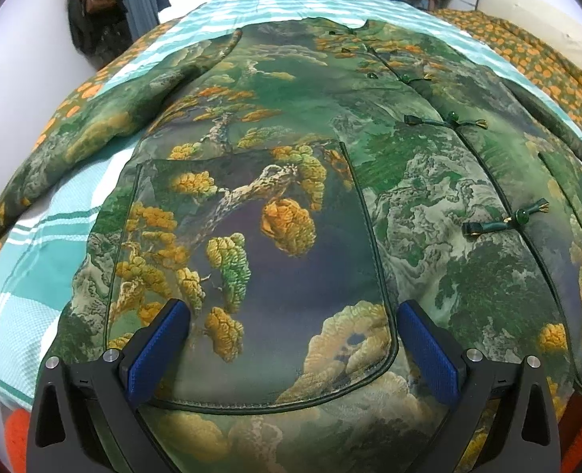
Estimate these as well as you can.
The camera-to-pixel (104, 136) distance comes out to 19.0 cm.
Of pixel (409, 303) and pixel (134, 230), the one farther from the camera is pixel (134, 230).
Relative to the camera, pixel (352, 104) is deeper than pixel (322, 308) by 7.2 cm.
